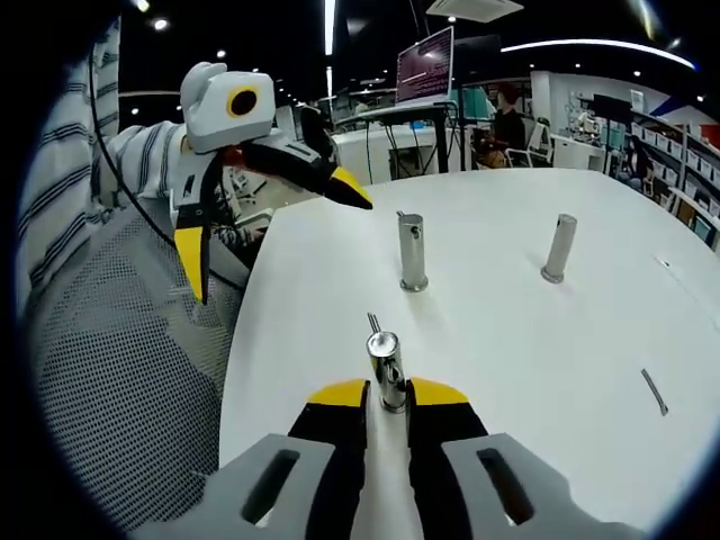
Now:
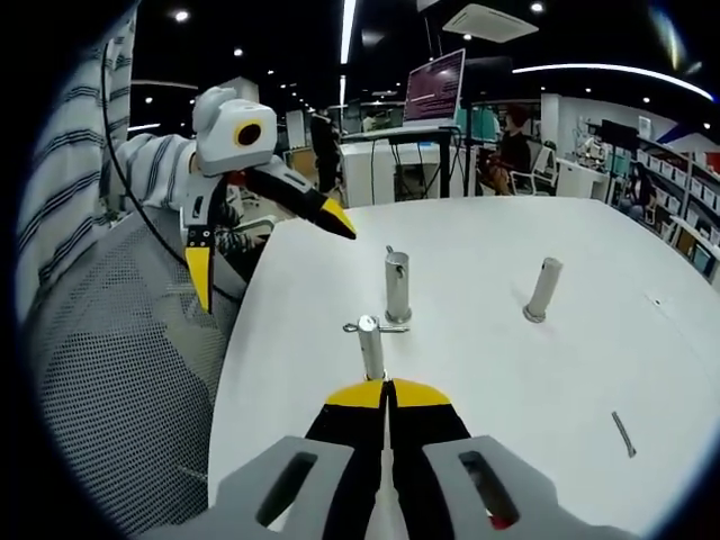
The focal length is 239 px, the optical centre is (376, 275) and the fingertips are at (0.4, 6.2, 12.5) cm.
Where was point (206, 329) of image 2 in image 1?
[211, 328]
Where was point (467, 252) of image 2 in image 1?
[476, 220]
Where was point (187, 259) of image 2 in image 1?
[176, 241]
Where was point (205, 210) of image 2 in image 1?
[197, 189]
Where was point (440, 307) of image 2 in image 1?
[457, 273]
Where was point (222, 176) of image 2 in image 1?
[216, 152]
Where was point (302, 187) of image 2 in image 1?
[307, 157]
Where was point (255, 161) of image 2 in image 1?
[253, 133]
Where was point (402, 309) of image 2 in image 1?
[418, 277]
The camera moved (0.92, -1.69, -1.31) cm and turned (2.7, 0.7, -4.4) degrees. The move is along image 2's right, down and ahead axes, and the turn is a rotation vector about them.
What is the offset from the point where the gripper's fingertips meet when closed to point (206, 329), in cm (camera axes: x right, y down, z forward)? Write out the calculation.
Match in image 1: (211, 328)
Lens distortion: too large to triangulate
Depth ≈ 20.7 cm
Right of the camera ≈ -18.4 cm
Down from the camera ≈ 5.8 cm
From the fingertips = (right, down, depth) - fingertips = (-18.4, 5.8, 20.7) - (0.4, 6.2, 12.5) = (-18.8, -0.4, 8.2) cm
Between the fingers? no
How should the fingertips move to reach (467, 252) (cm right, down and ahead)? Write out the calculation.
Match in image 1: (476, 220)
Lens distortion: too large to triangulate
Depth ≈ 31.9 cm
Right of the camera ≈ 12.9 cm
Down from the camera ≈ -3.2 cm
From the fingertips = (right, down, depth) - fingertips = (12.9, -3.2, 31.9) - (0.4, 6.2, 12.5) = (12.5, -9.4, 19.4) cm
Between the fingers? no
